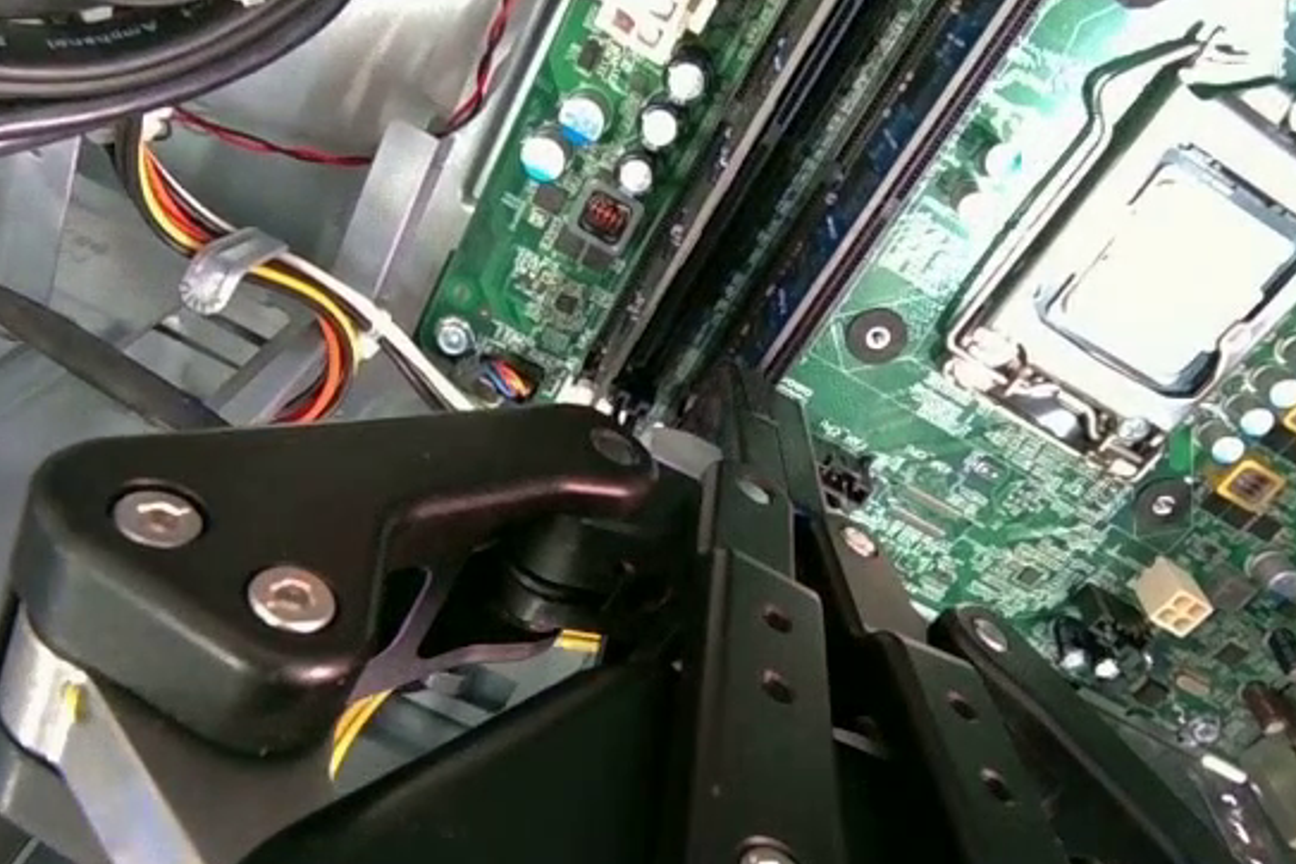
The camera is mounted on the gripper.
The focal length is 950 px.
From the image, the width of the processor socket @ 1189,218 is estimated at 2.0 inches.
